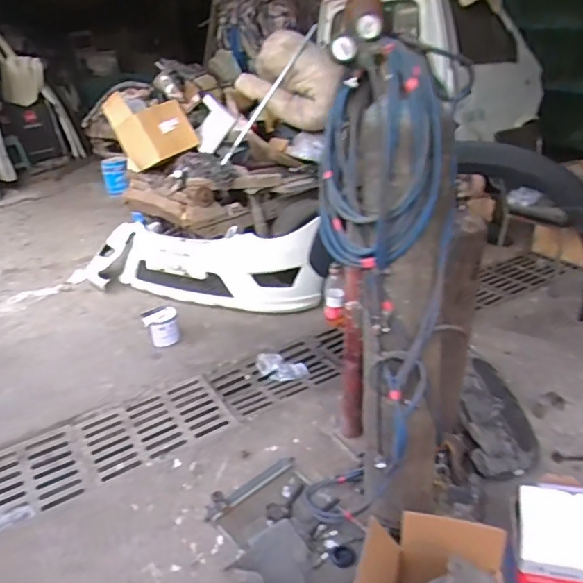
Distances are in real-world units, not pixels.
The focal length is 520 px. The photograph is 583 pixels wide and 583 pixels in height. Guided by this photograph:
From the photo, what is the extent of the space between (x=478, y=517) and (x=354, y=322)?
2.474ft

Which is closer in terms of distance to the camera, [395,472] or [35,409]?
[395,472]

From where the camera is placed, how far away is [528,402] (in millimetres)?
2143

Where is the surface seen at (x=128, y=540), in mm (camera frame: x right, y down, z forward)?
(-520, 794, 1663)

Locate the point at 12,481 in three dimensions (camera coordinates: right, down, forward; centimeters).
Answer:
(-107.4, 73.0, 200.2)

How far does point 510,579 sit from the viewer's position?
4.468 feet

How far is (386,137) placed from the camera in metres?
1.202

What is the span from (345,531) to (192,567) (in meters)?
0.475

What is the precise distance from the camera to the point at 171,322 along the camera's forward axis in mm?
2698

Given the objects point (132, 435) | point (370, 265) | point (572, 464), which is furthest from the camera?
point (132, 435)

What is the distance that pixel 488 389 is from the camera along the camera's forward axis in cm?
227.5

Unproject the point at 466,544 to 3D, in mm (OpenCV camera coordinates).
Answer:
(444, 643, 1323)

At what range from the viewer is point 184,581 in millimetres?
1527

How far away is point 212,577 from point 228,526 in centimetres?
15.9

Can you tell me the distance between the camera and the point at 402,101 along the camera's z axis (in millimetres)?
1163

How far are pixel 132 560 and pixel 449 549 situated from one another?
0.946m

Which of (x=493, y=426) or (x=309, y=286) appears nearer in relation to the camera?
(x=493, y=426)

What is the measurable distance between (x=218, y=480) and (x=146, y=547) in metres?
0.345

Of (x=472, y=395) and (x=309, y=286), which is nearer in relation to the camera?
(x=472, y=395)

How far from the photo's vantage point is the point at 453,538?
4.366 feet

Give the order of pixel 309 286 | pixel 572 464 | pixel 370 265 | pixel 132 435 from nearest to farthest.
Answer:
pixel 370 265, pixel 572 464, pixel 132 435, pixel 309 286

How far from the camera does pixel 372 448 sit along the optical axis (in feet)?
5.276

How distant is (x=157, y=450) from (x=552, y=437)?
1.560 metres
